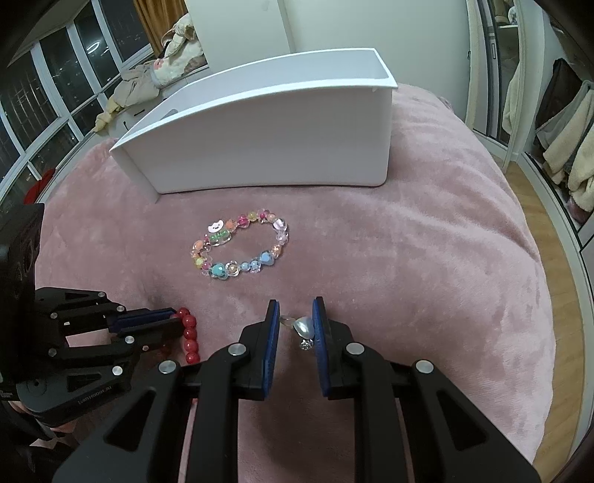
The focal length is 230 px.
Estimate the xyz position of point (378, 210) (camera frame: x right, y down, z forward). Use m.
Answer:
(0.063, -0.029, 0.167)

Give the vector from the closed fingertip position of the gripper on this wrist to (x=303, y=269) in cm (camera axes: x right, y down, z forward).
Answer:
(0.4, -2.1, 3.0)

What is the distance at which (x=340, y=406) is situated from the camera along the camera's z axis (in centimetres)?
10.2

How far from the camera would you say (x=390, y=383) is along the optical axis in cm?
6.0

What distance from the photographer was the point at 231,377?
0.065m

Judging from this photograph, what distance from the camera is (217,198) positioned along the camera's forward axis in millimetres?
225

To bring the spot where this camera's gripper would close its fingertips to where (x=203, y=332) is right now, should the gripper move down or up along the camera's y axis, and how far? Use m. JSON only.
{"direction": "down", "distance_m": 0.026}

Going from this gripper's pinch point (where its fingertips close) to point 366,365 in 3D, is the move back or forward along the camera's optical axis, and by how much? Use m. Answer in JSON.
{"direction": "back", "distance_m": 0.059}

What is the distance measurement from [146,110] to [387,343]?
196.0 cm

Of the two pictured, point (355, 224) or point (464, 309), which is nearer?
point (464, 309)

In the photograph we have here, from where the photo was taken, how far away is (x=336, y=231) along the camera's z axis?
0.167 metres

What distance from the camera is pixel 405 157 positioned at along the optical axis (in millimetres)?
188

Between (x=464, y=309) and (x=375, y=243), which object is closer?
(x=464, y=309)

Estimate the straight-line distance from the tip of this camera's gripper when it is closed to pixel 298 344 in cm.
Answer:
2.4

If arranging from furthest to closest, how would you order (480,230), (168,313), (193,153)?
(193,153) > (168,313) > (480,230)

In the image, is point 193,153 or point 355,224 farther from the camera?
point 193,153

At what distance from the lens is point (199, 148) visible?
0.608ft

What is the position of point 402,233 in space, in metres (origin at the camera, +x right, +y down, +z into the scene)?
(0.074, -0.009, 0.146)

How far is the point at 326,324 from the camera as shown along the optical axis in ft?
0.320

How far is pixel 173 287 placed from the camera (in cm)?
18.0

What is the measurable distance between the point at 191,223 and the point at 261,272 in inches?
4.04

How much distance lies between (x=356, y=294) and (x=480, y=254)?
92 mm

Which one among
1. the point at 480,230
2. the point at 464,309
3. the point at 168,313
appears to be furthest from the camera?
the point at 168,313

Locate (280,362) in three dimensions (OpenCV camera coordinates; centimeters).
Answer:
(-1.0, 7.1, 12.8)

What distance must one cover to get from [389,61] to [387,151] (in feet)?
3.448

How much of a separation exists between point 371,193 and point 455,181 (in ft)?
0.257

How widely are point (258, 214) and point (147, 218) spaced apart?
16.4 cm
